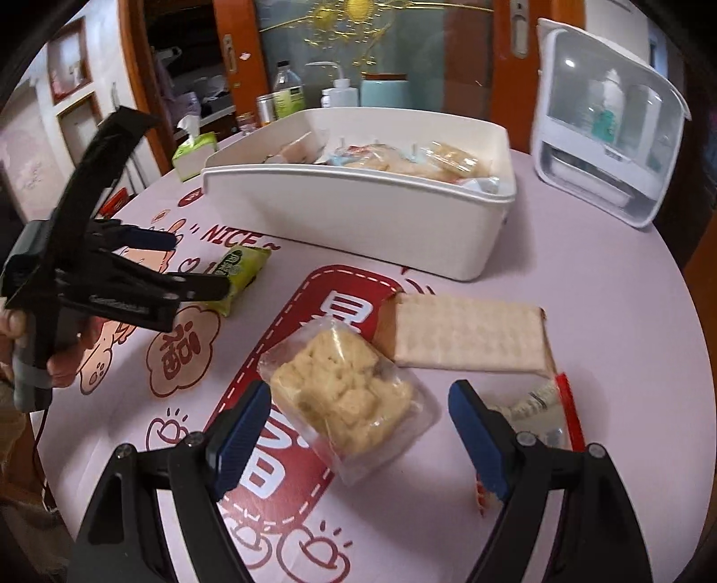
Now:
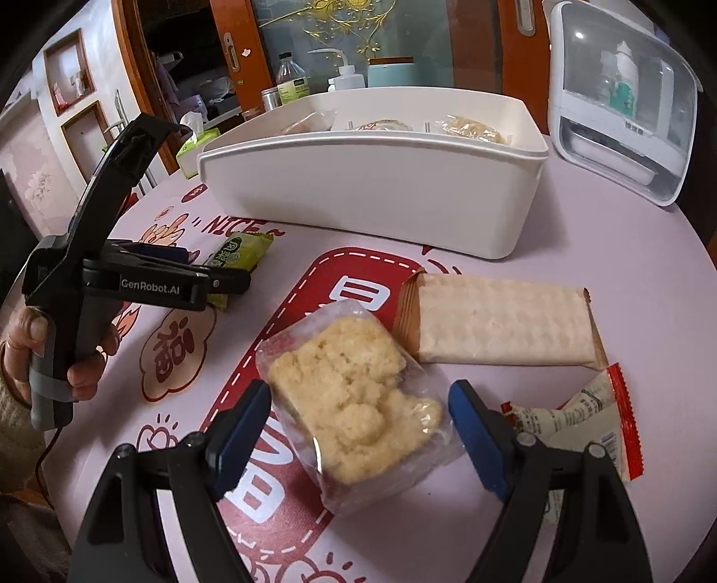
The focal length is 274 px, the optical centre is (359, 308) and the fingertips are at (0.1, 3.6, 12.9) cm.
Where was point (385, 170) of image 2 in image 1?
[370, 203]
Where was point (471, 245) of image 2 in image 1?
[443, 268]
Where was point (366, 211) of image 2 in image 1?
[353, 234]
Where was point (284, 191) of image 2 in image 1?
[281, 211]
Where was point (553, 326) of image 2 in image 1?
[508, 339]
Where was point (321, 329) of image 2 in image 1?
[313, 339]
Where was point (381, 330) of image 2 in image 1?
[364, 339]
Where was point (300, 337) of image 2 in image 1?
[296, 344]
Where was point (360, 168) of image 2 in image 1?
[348, 199]
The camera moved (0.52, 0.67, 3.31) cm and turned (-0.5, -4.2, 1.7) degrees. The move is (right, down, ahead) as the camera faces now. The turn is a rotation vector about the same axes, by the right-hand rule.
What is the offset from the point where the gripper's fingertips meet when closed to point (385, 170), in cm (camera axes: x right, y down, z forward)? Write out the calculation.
In image 1: (370, 203)
Lens distortion: too large to triangulate
Depth ~ 15.2 cm
Right of the camera ~ 1.6 cm
Down from the camera ~ -8.4 cm
Offset = (right, down, depth) - fingertips = (1.6, -8.4, 15.2) - (0.1, 3.6, 12.9) = (1.5, -12.0, 2.3) cm
If I closed now, would that point be between the fingertips? no
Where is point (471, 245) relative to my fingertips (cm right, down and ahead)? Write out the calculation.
In image 1: (443, 268)
Lens distortion: too large to triangulate
Depth ~ 17.3 cm
Right of the camera ~ 7.6 cm
Down from the camera ~ -4.3 cm
Offset = (right, down, depth) - fingertips = (7.6, -4.3, 17.3) - (0.1, 3.6, 12.9) = (7.5, -7.9, 4.4) cm
If I closed now, would that point be between the fingertips? no
